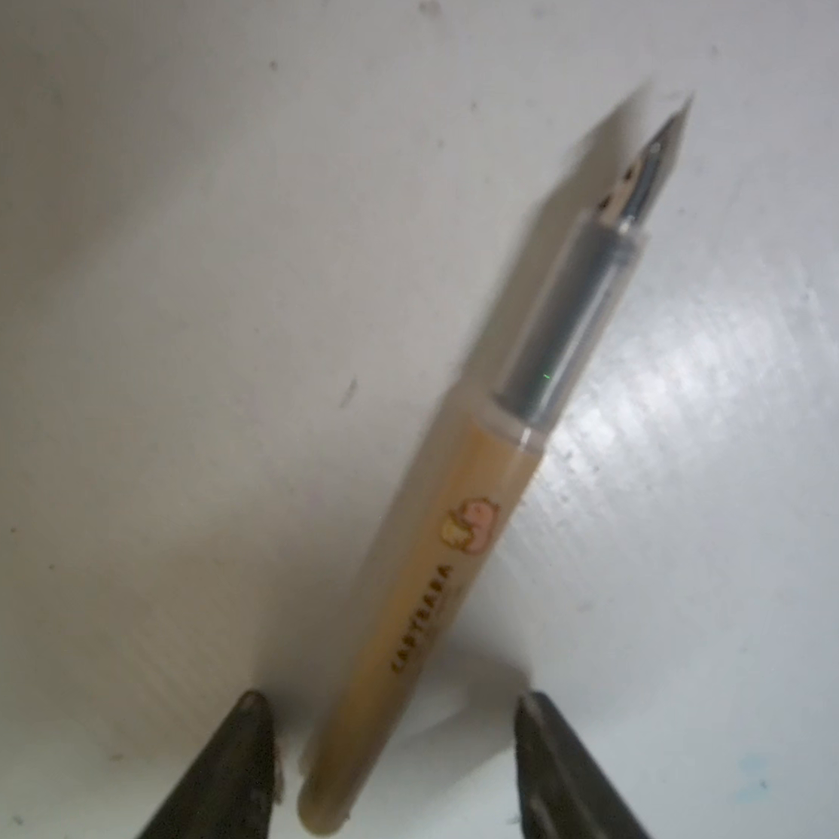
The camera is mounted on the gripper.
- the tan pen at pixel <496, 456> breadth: 1.2cm
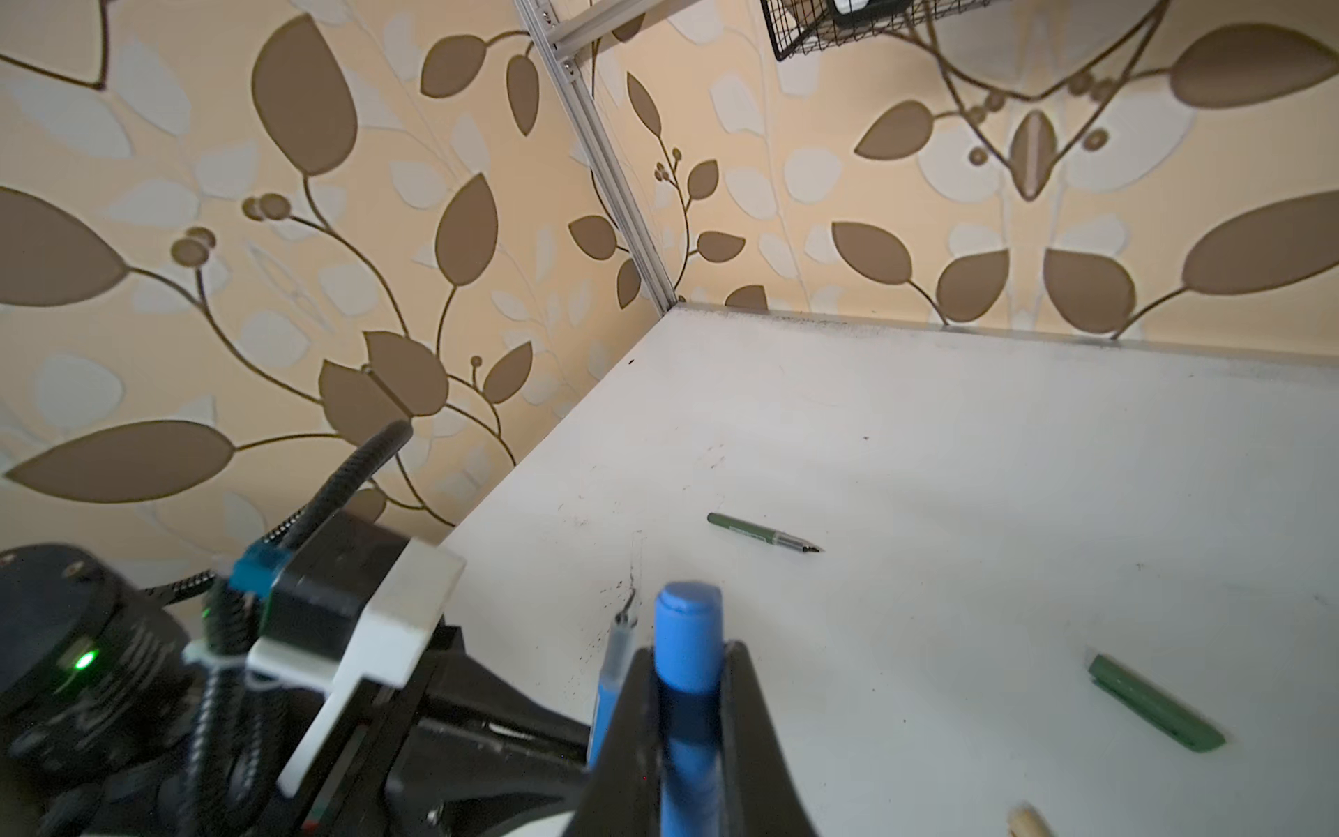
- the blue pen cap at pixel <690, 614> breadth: 1.2cm
